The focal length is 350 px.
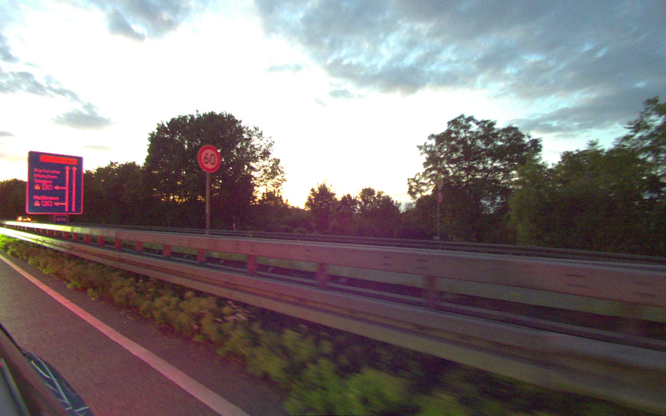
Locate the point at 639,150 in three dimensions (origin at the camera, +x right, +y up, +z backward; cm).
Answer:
(1238, 218, -1373)

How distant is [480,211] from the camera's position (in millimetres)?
29624

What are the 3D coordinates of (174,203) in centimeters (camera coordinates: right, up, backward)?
(-1682, 35, -3794)

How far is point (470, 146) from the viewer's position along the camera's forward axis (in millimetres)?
30781

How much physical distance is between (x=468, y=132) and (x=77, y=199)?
29937mm

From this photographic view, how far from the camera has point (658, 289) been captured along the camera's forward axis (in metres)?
8.24

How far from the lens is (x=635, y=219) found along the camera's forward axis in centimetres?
1366

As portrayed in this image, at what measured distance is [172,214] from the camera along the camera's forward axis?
1497 inches

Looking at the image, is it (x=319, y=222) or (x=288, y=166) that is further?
(x=319, y=222)

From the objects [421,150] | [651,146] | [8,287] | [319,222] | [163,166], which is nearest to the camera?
[8,287]

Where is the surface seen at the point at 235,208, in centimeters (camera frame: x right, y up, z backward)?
(-942, -15, -3506)

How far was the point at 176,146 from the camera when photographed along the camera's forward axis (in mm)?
35818

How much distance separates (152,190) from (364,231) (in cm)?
2566

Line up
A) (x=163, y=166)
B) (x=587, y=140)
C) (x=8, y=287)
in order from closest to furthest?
(x=8, y=287)
(x=587, y=140)
(x=163, y=166)

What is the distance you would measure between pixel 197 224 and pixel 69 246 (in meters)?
25.5

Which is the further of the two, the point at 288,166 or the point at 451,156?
the point at 288,166

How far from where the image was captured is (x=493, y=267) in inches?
492

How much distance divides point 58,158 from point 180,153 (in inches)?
519

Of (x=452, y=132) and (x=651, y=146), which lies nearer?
(x=651, y=146)

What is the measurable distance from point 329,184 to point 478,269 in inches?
1179

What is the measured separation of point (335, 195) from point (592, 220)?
87.5ft

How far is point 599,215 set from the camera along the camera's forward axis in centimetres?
1461

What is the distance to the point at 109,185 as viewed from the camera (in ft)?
165
